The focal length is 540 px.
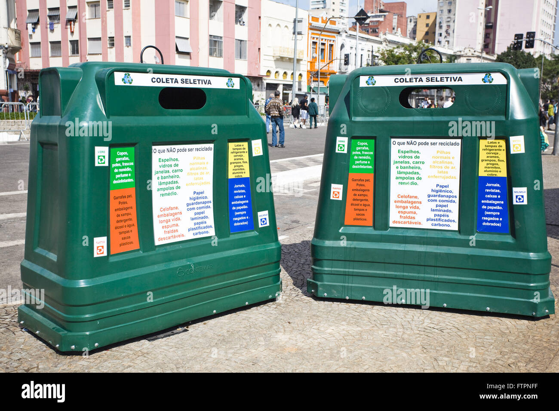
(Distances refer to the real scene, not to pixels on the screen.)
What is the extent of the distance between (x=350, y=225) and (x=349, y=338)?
1011 millimetres

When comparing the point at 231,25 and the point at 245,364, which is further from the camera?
the point at 231,25

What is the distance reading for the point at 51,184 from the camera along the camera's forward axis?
3.51 metres

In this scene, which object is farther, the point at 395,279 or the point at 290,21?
the point at 290,21

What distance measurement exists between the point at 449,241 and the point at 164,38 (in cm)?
4343

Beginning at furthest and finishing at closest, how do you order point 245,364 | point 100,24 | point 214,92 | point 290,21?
point 290,21
point 100,24
point 214,92
point 245,364

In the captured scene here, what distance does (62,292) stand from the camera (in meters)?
3.30

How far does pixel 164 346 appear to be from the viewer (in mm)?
3527

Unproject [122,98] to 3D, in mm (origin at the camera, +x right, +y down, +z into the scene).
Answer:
(-997, -679, 3432)

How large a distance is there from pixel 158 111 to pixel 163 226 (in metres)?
0.78

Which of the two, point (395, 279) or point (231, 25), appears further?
point (231, 25)

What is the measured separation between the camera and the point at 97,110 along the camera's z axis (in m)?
3.31

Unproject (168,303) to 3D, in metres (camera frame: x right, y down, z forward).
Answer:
(-0.76, 0.67, 3.72)

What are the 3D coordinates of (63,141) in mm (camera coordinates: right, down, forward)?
(-1304, -385, 3258)

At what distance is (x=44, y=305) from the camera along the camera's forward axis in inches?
141

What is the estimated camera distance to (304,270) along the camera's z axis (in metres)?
5.36

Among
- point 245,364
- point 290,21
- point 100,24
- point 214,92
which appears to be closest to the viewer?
point 245,364

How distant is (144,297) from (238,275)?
0.80m

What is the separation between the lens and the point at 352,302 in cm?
445

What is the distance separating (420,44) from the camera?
5772cm

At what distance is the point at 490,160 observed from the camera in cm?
405

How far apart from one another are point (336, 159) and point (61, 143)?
2077mm
